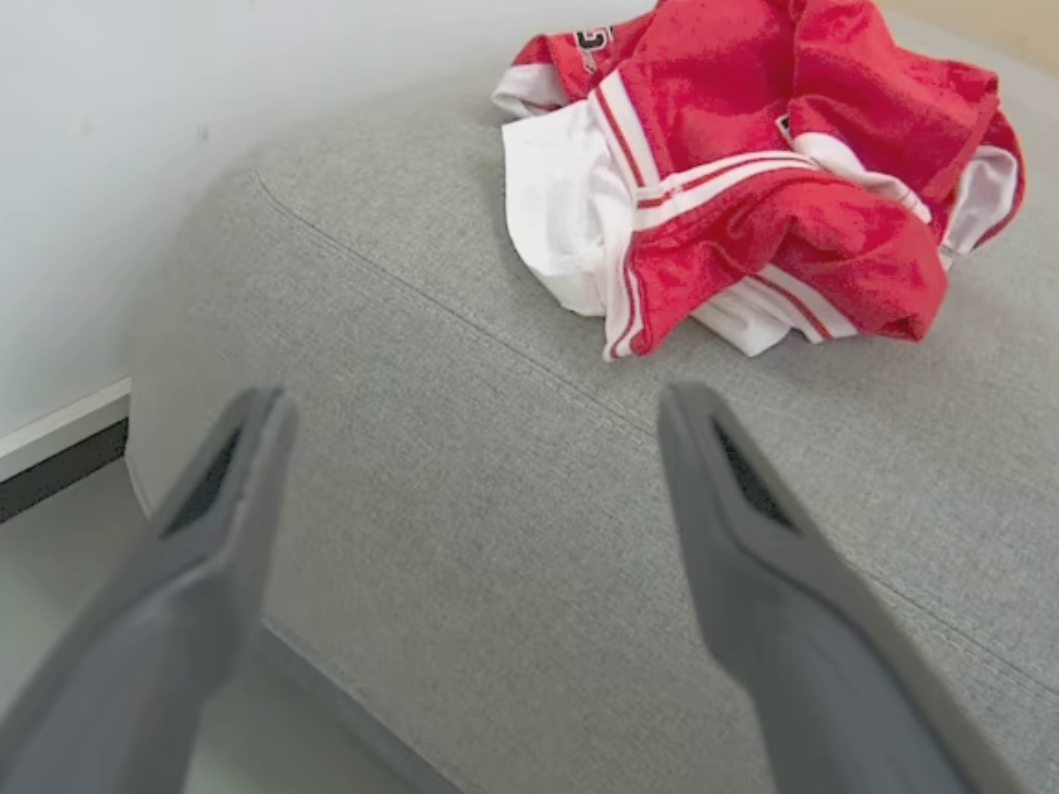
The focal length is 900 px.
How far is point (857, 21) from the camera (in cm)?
40.5
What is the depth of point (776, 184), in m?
0.344
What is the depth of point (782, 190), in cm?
34.2
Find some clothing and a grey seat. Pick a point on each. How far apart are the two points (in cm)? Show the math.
Clothing: pixel (767, 166), depth ~ 35.2 cm
Grey seat: pixel (1019, 460), depth ~ 35.8 cm
Offset across the image ~ 15.8 cm
Depth offset = 35.8 - 35.2 = 0.6 cm
Straight-line distance = sqrt(offset across the image**2 + depth offset**2) = sqrt(15.8**2 + 0.6**2) = 15.8 cm
